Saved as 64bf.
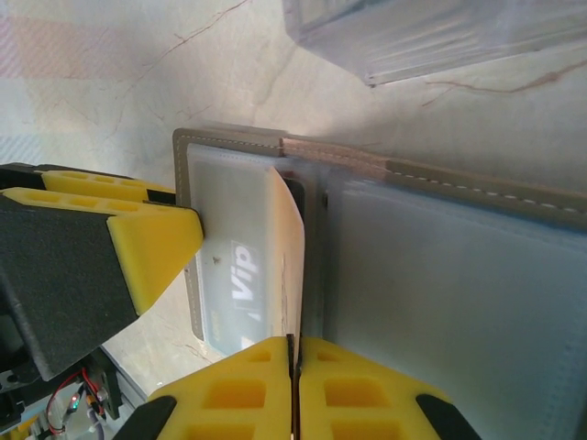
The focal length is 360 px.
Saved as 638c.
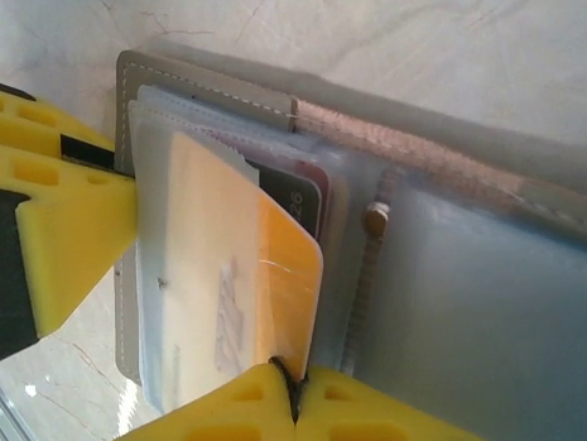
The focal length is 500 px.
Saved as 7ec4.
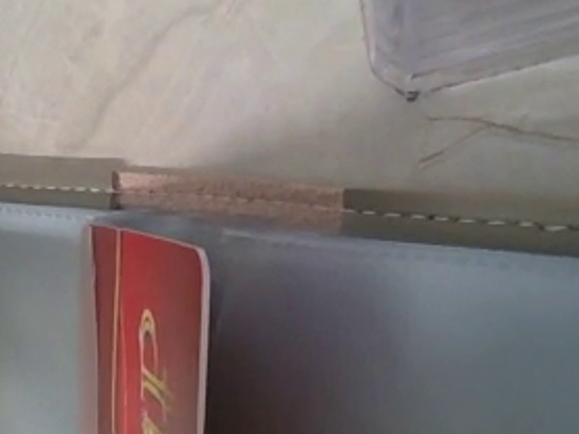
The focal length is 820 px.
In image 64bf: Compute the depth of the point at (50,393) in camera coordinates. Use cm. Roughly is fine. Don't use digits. Thirty-seven centimetres
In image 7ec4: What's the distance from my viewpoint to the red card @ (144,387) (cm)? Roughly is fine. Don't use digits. Ten centimetres
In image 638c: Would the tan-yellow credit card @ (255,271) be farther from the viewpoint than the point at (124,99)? Nope
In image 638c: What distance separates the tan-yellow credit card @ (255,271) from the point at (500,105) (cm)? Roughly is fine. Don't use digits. Five centimetres
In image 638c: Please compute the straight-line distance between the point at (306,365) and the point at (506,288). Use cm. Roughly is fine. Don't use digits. Four centimetres
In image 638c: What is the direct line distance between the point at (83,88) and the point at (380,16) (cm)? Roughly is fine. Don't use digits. Ten centimetres
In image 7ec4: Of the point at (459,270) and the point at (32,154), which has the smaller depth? The point at (459,270)
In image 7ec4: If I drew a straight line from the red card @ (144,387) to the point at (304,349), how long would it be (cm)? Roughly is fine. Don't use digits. Two centimetres
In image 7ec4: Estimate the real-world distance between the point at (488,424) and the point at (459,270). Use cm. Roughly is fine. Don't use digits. Two centimetres
